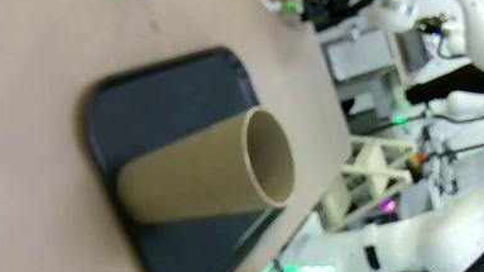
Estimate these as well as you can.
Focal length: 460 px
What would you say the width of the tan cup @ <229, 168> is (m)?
0.073
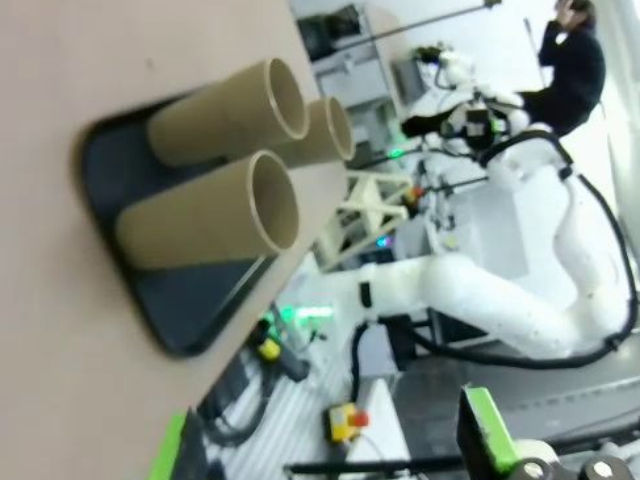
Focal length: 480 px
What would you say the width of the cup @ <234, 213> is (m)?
0.072
